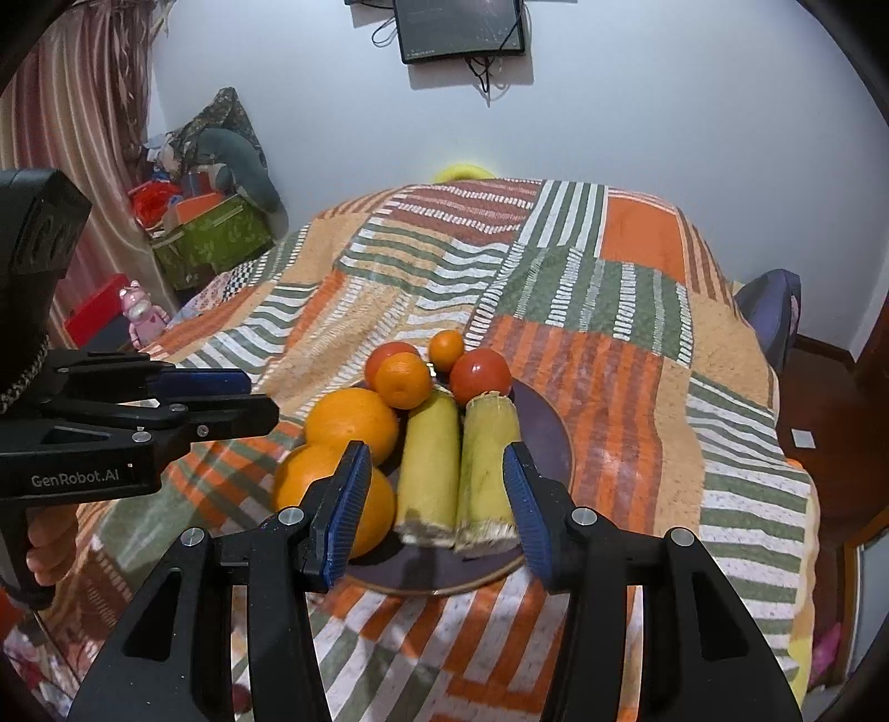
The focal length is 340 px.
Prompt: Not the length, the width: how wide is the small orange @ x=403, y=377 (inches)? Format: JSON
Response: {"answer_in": 1.4}

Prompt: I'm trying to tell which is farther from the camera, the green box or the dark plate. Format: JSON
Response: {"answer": "green box"}

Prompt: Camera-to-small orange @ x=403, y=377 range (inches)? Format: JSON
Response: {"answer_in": 8.5}

